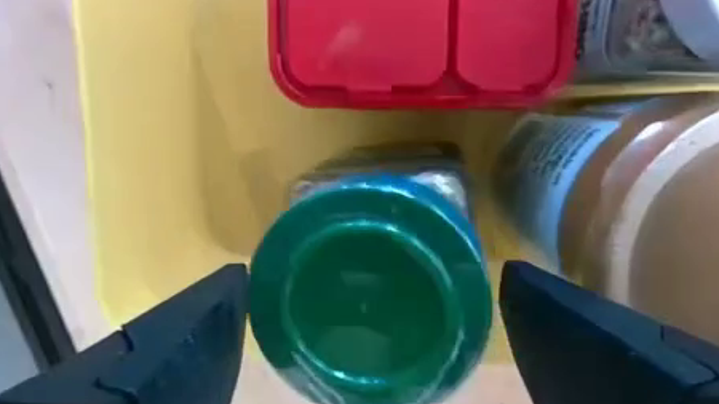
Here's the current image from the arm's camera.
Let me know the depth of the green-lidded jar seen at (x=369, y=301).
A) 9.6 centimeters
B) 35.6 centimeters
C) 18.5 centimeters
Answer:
A
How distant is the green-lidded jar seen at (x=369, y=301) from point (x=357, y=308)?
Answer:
0.3 centimeters.
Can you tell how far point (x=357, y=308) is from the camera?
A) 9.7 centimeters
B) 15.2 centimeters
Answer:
A
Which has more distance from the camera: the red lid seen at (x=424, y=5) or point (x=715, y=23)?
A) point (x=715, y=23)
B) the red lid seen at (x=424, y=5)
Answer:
B
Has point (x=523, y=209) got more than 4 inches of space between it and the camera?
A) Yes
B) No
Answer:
A
